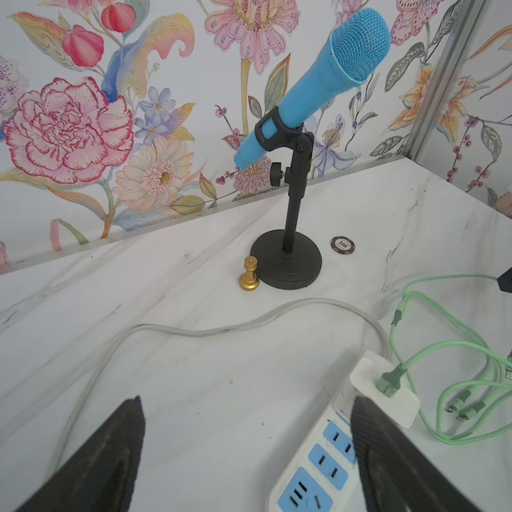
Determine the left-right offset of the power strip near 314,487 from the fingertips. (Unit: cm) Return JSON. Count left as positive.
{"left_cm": -5.4}

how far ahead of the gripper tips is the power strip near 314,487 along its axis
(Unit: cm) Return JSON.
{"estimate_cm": 7.0}

